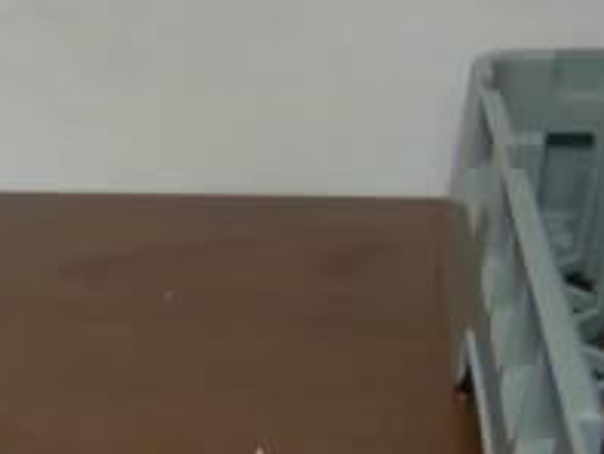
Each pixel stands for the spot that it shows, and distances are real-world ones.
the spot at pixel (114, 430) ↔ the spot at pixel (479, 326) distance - 15 centimeters
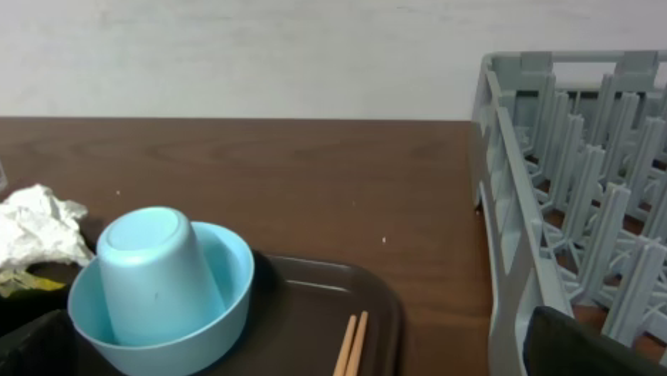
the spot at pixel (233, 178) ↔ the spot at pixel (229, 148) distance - 8 centimeters
